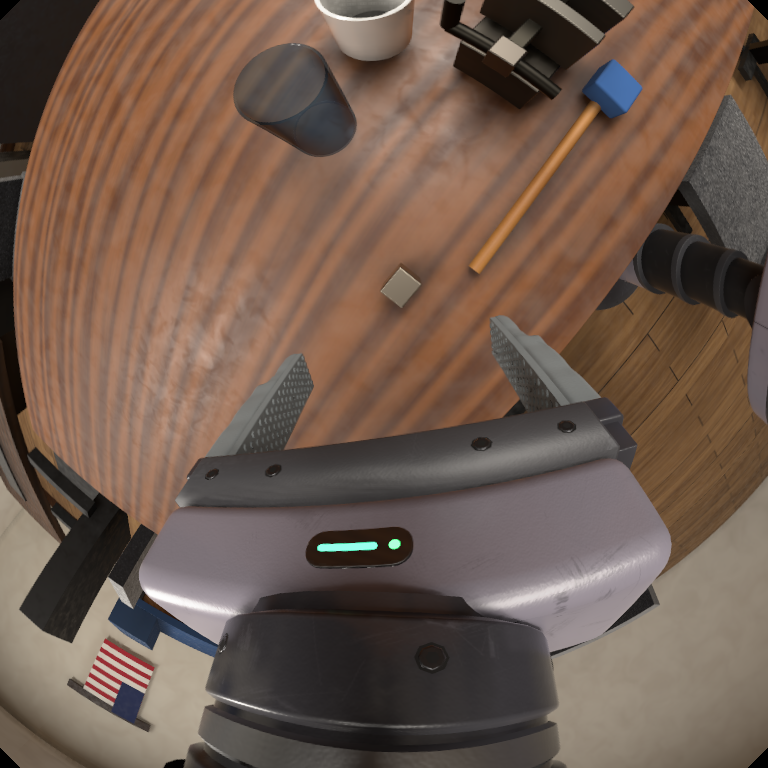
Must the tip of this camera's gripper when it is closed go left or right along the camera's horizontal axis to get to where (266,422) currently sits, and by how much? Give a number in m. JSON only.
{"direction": "left", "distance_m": 0.059}

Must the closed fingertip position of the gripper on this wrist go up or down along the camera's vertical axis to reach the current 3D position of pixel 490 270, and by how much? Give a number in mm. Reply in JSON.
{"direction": "up", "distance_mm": 112}

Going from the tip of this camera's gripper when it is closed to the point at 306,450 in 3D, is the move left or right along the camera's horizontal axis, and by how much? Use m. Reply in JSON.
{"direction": "left", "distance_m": 0.028}

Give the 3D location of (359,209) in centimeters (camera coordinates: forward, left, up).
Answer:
(31.4, 2.7, 19.2)

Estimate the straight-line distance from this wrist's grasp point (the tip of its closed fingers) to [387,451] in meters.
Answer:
0.117

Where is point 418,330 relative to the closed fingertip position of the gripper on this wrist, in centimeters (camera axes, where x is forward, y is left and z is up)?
(19.3, -3.4, 4.6)

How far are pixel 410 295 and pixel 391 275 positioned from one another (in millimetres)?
29

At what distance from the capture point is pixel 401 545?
0.156ft

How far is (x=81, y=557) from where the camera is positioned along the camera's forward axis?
669 millimetres

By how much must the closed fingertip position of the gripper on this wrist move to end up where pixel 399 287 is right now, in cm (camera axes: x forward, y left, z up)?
(13.1, -0.8, 8.0)

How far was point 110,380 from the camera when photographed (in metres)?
0.452

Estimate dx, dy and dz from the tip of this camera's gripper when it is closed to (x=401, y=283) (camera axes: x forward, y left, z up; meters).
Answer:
(0.129, -0.010, 0.084)

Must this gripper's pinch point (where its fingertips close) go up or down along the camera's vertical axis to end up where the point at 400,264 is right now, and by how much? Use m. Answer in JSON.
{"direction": "up", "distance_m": 0.110}

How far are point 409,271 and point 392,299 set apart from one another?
0.037 meters

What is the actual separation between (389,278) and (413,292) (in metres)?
0.029

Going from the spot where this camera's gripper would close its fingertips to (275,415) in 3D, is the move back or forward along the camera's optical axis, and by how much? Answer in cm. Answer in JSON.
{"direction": "back", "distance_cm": 4.4}

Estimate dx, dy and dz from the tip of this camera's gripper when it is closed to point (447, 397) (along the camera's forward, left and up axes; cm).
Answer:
(23.5, -7.7, -3.6)

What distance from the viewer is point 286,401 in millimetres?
155

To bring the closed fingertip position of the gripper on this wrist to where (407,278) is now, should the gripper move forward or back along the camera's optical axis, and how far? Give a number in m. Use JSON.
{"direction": "forward", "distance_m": 0.126}

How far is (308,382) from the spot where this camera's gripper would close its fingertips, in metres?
0.056
